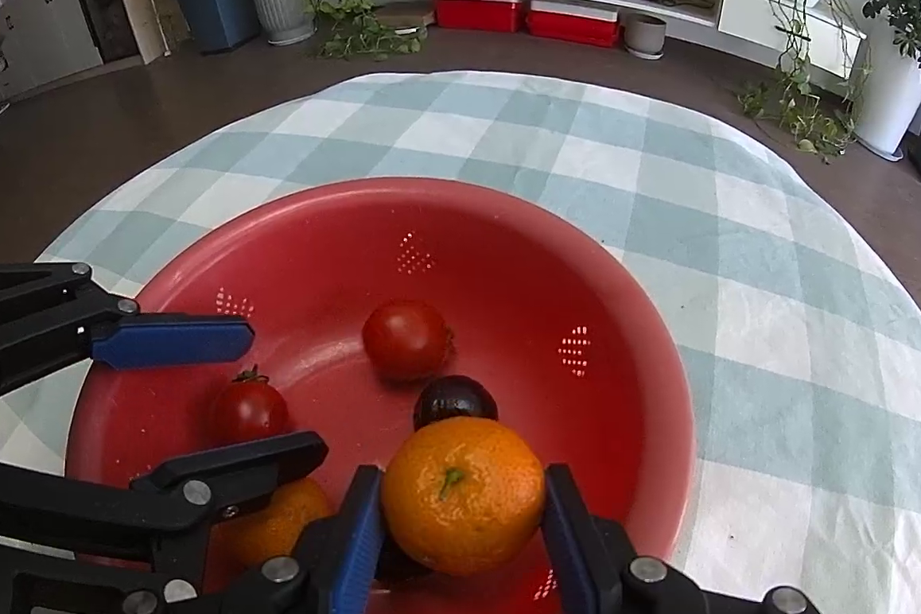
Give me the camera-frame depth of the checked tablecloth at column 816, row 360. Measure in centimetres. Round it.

The checked tablecloth at column 816, row 360 sits about 19cm away.

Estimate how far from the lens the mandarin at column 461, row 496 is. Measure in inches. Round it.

About 4in from the camera.

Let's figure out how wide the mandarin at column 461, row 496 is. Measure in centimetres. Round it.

Something like 4cm.

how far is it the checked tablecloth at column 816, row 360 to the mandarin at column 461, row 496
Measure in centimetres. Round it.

Best guess: 20cm.

